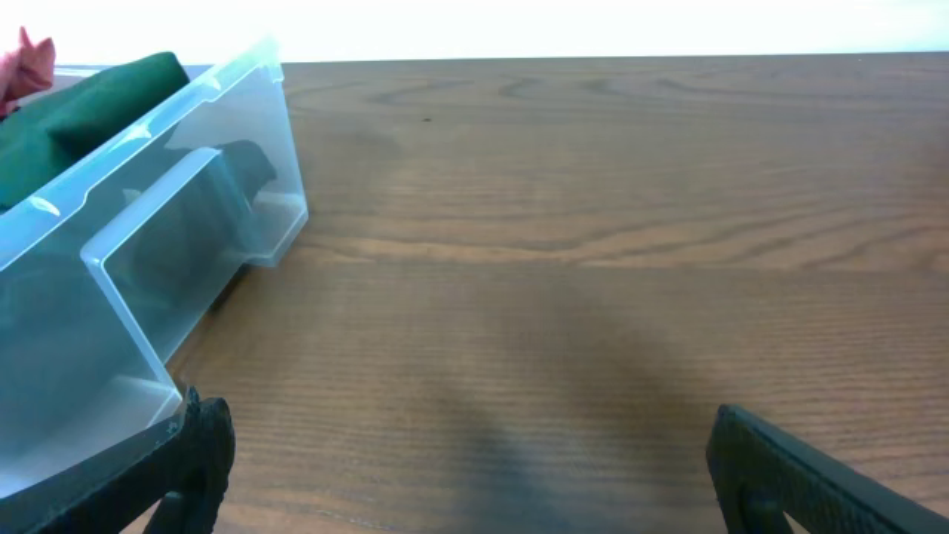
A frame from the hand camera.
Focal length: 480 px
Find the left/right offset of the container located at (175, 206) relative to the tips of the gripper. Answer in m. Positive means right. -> -0.154
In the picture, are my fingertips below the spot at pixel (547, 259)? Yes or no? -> Yes.
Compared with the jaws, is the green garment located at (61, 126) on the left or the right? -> left
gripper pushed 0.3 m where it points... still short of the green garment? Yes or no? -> No.
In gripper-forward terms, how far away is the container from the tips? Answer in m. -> 0.166
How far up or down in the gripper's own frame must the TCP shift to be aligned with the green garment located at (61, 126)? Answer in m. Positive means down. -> -0.039
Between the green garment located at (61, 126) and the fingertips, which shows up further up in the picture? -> The green garment located at (61, 126).
